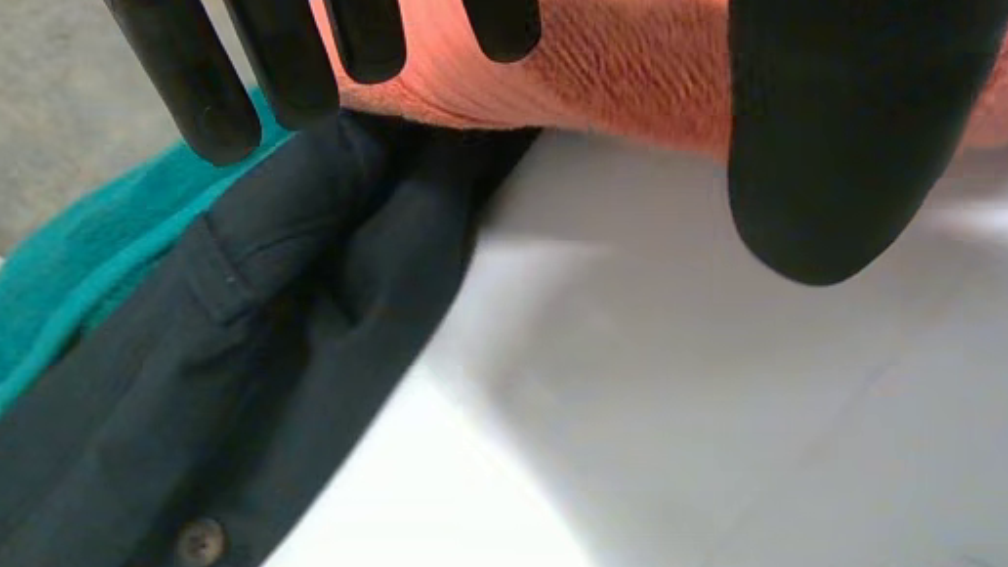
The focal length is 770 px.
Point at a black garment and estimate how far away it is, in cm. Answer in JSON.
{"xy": [36, 560], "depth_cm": 22.0}
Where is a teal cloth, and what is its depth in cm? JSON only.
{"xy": [83, 262], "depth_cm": 28.5}
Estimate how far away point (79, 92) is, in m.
0.581
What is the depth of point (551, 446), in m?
0.174
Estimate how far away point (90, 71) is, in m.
0.579
